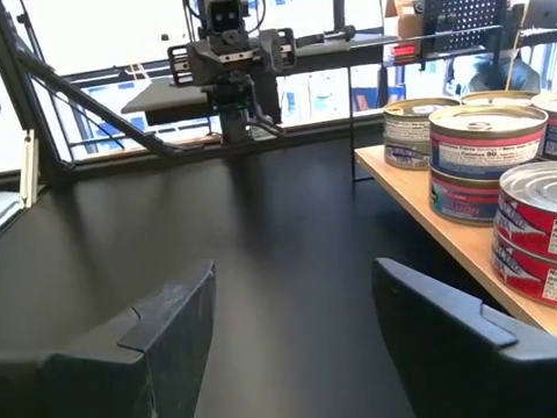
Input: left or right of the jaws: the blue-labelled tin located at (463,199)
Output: right
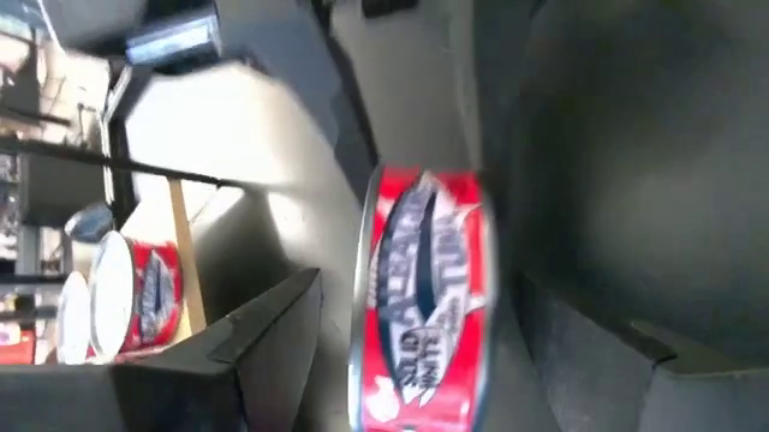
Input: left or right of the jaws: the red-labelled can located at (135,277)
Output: left
